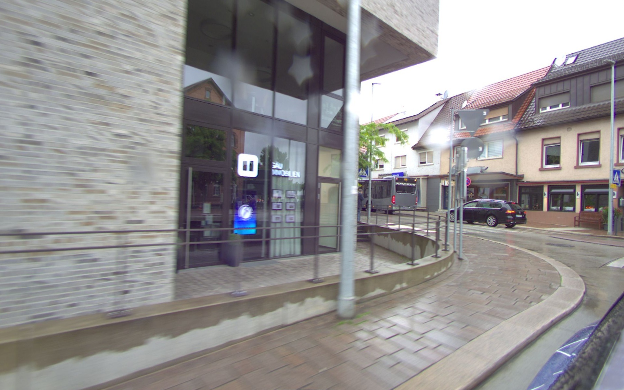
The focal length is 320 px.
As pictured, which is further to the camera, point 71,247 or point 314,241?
point 314,241

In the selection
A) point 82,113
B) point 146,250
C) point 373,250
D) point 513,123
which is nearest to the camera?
point 82,113

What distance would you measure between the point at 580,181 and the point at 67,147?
82.3 ft

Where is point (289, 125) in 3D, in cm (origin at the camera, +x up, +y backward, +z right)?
(192, -987, -58)

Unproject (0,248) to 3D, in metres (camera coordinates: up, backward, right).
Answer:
(-0.57, -3.31, -3.16)

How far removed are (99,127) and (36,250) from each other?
1.50 metres

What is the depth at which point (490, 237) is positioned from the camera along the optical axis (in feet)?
38.3

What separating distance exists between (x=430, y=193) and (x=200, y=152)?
25.4m

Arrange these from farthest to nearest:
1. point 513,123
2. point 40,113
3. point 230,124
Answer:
point 513,123, point 230,124, point 40,113

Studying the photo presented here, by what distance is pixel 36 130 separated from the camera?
3.57 meters

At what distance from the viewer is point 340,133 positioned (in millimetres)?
11352

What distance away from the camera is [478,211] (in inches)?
726

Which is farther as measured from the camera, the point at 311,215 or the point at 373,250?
the point at 373,250

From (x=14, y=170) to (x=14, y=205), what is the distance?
1.19 ft

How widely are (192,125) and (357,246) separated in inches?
267

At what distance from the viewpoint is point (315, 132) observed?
10585mm

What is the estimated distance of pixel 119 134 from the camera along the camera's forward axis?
409 centimetres

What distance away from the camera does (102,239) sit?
3977 millimetres

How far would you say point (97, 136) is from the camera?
12.9 feet

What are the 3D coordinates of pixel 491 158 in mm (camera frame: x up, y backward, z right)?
(2468, -24998, 14220)

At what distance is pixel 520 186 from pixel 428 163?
28.8 ft

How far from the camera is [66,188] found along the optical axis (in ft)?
12.3

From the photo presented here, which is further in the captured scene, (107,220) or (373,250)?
(373,250)
